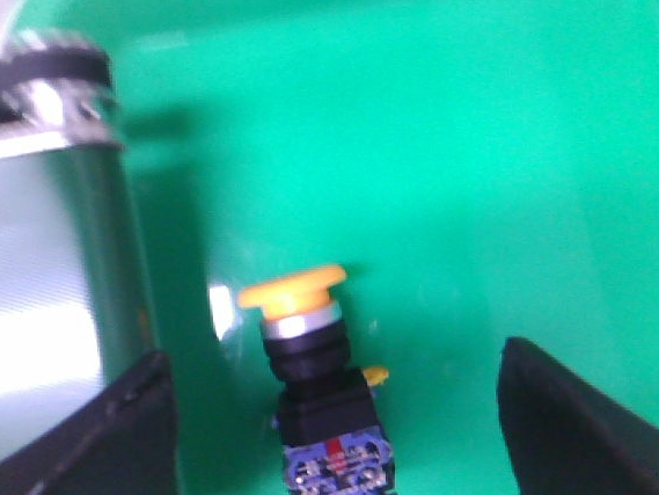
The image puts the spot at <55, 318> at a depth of 14.3 centimeters.
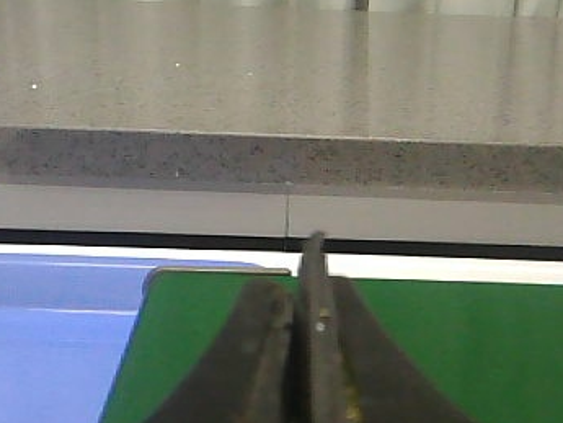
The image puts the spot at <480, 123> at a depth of 63.0 centimeters.
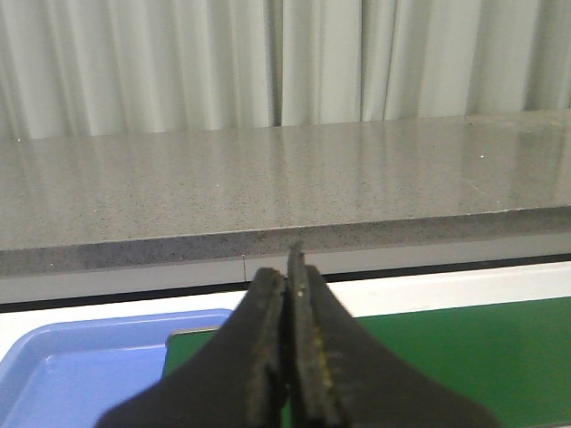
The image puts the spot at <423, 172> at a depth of 77.6 centimeters.
